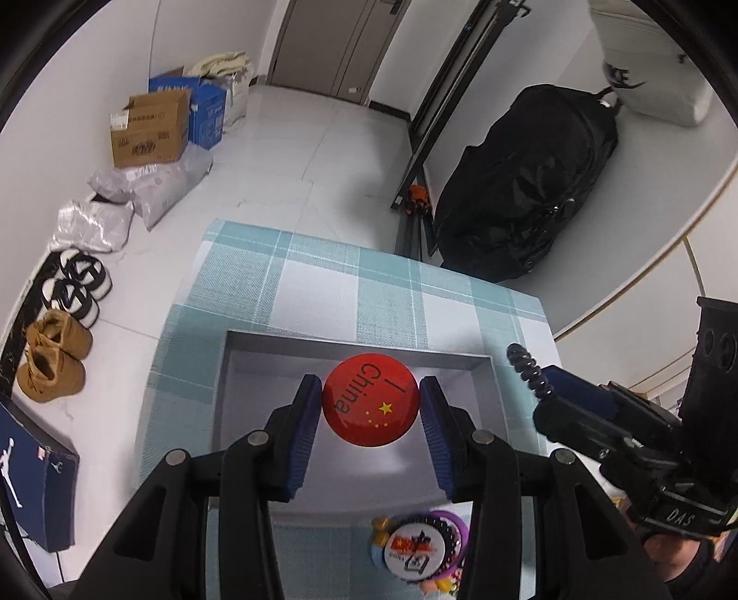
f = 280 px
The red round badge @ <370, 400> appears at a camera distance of 11.3 centimetres.
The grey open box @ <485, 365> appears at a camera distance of 19.9 centimetres.
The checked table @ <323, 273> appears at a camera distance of 26.6 centimetres.
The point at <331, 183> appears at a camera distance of 107.2 centimetres.
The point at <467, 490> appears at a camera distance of 6.3 centimetres.
